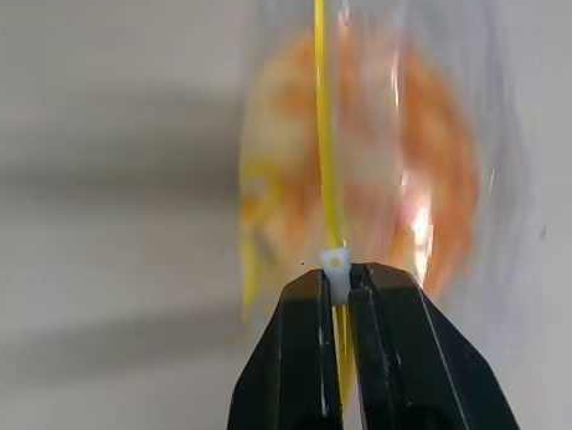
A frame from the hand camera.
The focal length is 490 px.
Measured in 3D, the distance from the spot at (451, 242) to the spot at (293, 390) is 5.4 in.
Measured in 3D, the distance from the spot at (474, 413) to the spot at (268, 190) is 3.8 in.
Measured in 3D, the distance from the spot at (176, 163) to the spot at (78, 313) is 2.1 in.
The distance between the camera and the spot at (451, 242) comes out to 7.4 in.
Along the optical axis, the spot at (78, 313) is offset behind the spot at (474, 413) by 2.8 in.
